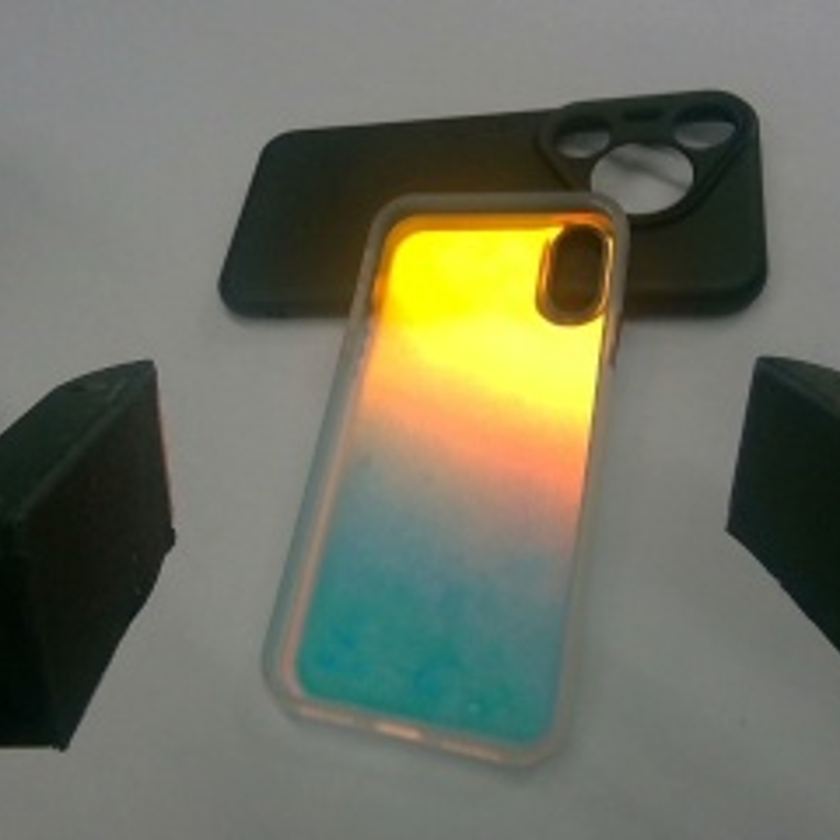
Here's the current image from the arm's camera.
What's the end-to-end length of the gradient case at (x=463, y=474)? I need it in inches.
~6.0in
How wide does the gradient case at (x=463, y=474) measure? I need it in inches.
~3.0in
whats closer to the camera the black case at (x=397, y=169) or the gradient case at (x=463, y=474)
the gradient case
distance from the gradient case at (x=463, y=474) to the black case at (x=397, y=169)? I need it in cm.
~10.9cm
